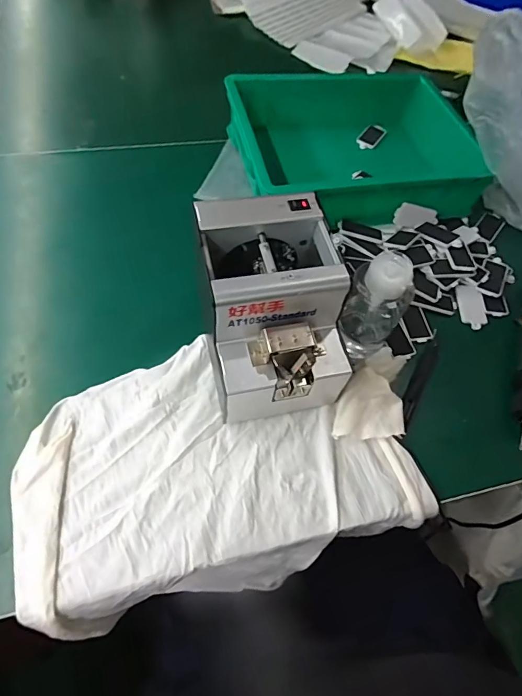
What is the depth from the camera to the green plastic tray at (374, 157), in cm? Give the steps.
Edges: (235, 146), (478, 144)
Physical span parallel to the image plane ≈ 36.4 cm
Apparent span = √((478 − 235)² + (146 − 144)²) = 243 px
Focal length ≈ 420 px
Depth = focal length × physical span ÷ apparent span = 420 × 36.4 ÷ 243 = 62.9 cm
